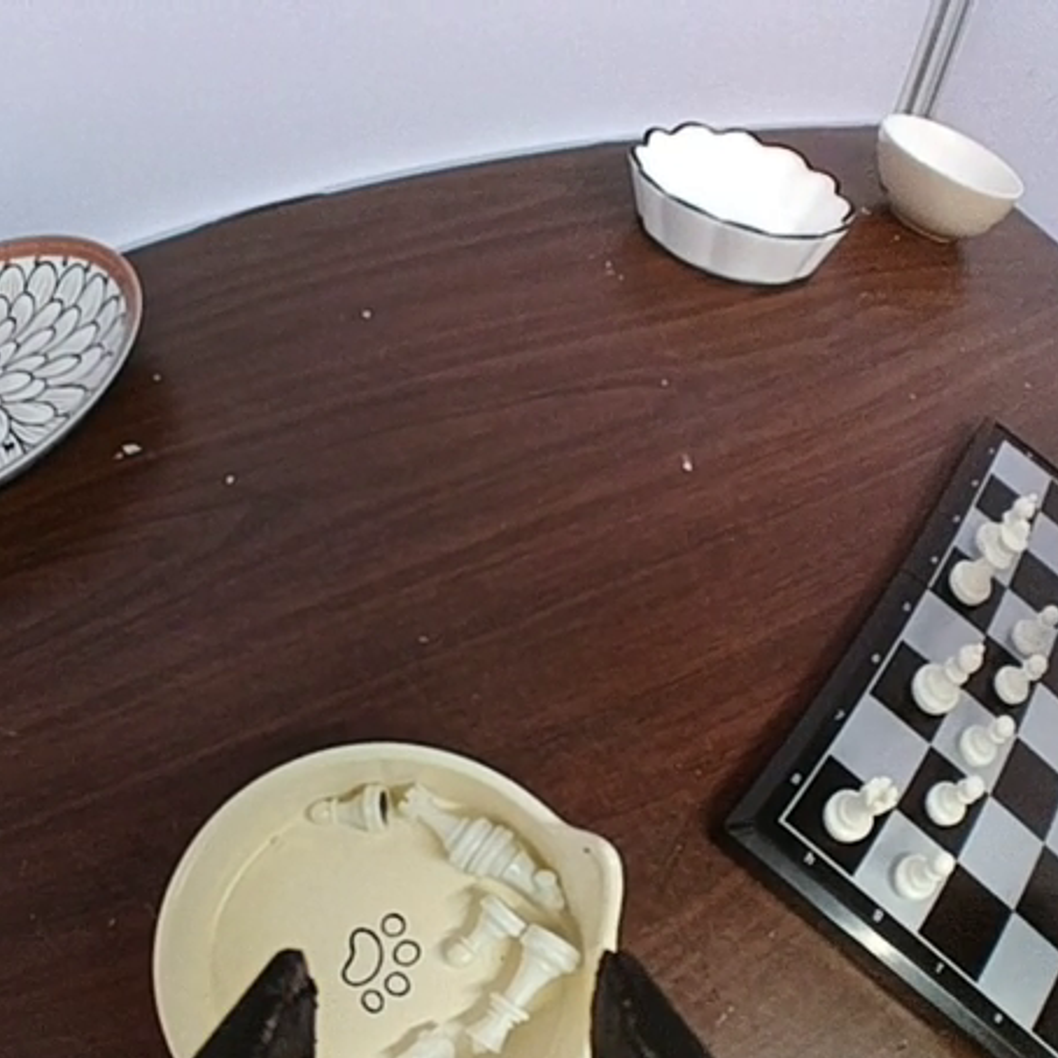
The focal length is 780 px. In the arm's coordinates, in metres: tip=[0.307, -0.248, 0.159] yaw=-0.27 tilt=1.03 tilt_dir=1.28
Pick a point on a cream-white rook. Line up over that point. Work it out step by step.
Cream-white rook: pixel (548, 956)
Spot straight below the gripper: (442, 1026)
Error right in the image ≈ 0.030 m
Error up in the image ≈ 0.020 m
Image right, in the arm's axes = (cos(yaw), sin(yaw)) = (cos(-0.27), sin(-0.27)) = (0.964, -0.267)
Image up, in the arm's axes = (-sin(yaw), cos(yaw)) = (0.267, 0.964)
Move = error right × image right + error up × image up = 0.030 × (0.964, -0.267) + 0.020 × (0.267, 0.964) = (0.034, 0.011) m
Target = tip + move = (0.307, -0.248) + (0.034, 0.011) = (0.341, -0.237) m
Distance to move = √(0.034² + 0.011²) = 0.036 m
Lined up before the move (within 0.02 m)? 0.036 ≥ 0.02, so no
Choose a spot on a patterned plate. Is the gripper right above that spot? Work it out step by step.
Patterned plate: pixel (45, 304)
Spot straight below the gripper: (442, 1026)
Error right in the image ≈ -0.225 m
Error up in the image ≈ 0.333 m
Image right, in the arm's axes = (cos(yaw), sin(yaw)) = (cos(-0.27), sin(-0.27)) = (0.964, -0.267)
Image up, in the arm's axes = (-sin(yaw), cos(yaw)) = (0.267, 0.964)
Move = error right × image right + error up × image up = -0.225 × (0.964, -0.267) + 0.333 × (0.267, 0.964) = (-0.128, 0.381) m
Target = tip + move = (0.307, -0.248) + (-0.128, 0.381) = (0.179, 0.133) m
Distance to move = √((-0.128)² + 0.381²) = 0.402 m
Lined up (within 0.02 m)? 0.402 ≥ 0.02, so no
